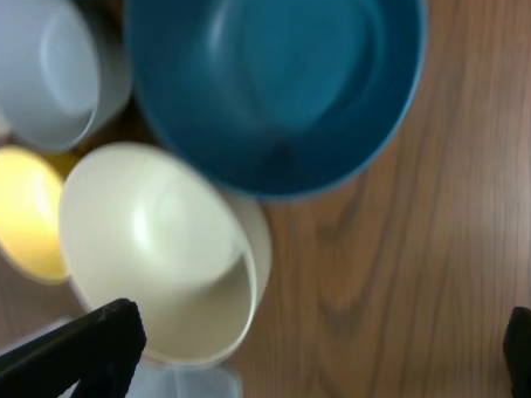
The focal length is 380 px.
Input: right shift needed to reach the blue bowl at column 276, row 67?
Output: No.
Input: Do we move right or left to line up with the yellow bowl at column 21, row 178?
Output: Left.
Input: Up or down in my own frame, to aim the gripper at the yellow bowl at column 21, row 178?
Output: Down.
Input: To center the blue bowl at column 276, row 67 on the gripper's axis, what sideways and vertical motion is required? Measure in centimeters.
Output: Left 2.9 cm; up 4.4 cm.
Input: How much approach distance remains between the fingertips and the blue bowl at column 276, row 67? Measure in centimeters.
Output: Around 19.8 cm.
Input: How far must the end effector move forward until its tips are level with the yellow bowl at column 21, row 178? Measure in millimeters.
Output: Around 250 mm.
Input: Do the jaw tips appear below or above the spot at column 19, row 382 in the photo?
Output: Above.
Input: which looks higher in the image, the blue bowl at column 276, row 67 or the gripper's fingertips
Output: The blue bowl at column 276, row 67.
